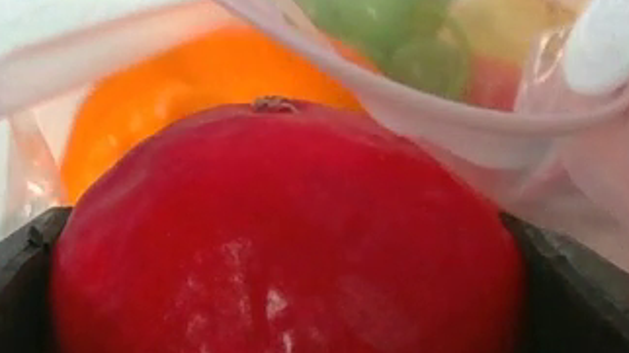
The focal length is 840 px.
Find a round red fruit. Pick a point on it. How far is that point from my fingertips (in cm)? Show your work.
Where the fingertips would meet: pixel (278, 221), depth ≈ 14.9 cm
Round red fruit: pixel (288, 336), depth ≈ 9.3 cm
Ahead = object depth − fingertip depth = 9.3 − 14.9 = -5.6 cm
Right of the fingertips ≈ 0.2 cm
Down from the fingertips ≈ 0.6 cm
Distance = √(ahead² + right² + down²) = √((-5.6)² + 0.2² + 0.6²) = 5.6 cm
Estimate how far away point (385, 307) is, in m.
0.096
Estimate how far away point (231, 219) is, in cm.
9.8
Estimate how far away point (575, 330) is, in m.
0.103
